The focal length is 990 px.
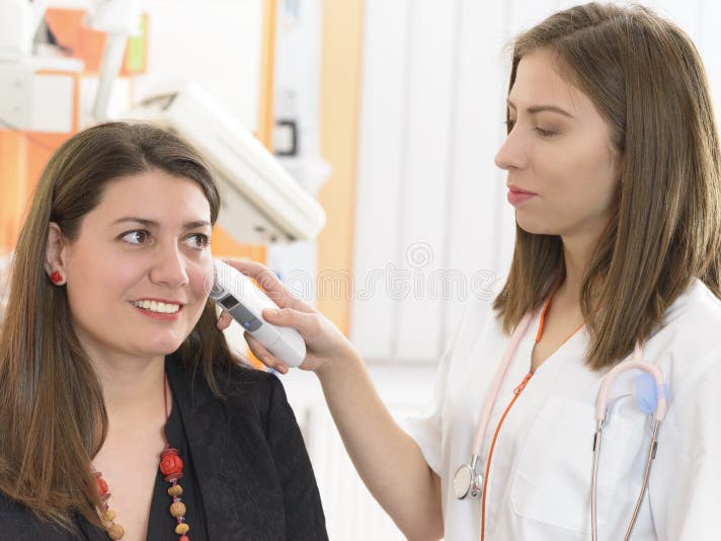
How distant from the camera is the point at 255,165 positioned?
179 centimetres

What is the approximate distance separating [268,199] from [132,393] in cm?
59

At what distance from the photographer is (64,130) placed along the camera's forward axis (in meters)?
2.07

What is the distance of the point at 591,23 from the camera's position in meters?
1.30

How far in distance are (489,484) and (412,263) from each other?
131 centimetres

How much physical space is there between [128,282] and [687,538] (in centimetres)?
74

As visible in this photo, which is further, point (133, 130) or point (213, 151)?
point (213, 151)

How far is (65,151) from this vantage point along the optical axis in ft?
4.19

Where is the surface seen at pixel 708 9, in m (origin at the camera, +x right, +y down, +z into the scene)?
(0.90, -0.67, 2.56)

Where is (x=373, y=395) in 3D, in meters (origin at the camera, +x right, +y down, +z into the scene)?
(0.02, 0.19, 1.51)

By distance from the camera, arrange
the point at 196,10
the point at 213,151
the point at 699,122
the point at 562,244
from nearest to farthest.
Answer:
1. the point at 699,122
2. the point at 562,244
3. the point at 213,151
4. the point at 196,10

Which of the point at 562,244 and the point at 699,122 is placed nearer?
the point at 699,122

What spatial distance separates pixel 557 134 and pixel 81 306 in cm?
65

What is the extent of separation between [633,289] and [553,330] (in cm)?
18

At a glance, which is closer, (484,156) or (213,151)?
(213,151)

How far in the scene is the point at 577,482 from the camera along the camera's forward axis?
1.25 meters

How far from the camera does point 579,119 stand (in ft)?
4.16

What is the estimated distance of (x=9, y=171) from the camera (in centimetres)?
223

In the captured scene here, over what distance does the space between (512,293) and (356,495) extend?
3.58ft

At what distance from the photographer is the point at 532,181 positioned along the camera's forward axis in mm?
1298

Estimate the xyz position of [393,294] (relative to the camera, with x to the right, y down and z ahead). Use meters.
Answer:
(0.09, 0.06, 2.63)

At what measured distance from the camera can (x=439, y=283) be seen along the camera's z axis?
2624 mm

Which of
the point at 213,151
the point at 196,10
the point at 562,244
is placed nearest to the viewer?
the point at 562,244
